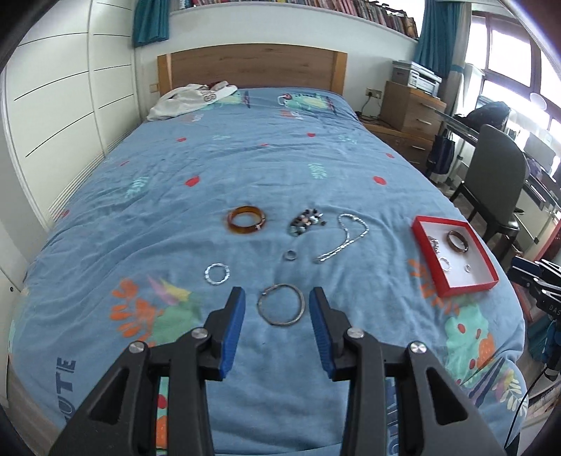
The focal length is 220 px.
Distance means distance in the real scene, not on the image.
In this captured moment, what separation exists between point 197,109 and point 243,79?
23.40 inches

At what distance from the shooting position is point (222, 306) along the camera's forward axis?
1.005 ft

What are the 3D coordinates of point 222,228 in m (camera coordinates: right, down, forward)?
(-0.107, -0.015, 0.411)

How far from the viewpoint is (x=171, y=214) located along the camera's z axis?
1.400 ft

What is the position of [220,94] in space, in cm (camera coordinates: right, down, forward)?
(-37.6, -92.2, 115.0)

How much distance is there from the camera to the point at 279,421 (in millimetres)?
193

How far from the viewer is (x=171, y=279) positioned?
1.072 ft

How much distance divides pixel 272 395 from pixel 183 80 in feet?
6.53

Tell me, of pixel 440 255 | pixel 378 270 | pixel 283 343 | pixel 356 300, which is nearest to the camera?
pixel 283 343

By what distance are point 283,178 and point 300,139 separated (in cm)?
34.0

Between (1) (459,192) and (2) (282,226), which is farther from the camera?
(1) (459,192)

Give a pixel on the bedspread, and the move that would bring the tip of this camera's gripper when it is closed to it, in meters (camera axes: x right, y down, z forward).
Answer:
(245, 168), offset (-0.088, -0.223, 0.447)

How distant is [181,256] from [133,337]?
0.549 feet

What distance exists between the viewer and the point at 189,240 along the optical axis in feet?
1.24

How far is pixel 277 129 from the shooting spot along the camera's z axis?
85.7cm

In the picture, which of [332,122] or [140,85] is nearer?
[332,122]

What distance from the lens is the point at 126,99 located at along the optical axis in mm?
1170

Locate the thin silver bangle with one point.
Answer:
(281, 304)

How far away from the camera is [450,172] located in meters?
1.51
